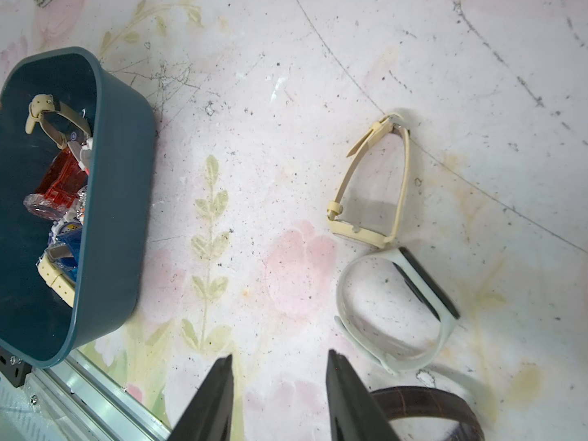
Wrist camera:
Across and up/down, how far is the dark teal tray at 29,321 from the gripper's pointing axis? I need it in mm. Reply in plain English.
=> The in-plane displacement from the gripper axis to the dark teal tray at 29,321 amounts to 230 mm left and 107 mm down.
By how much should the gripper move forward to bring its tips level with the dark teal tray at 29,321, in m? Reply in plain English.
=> Ignoring sideways offset, the dark teal tray at 29,321 is ahead of the fingertips along the gripper's pointing direction by 0.121 m.
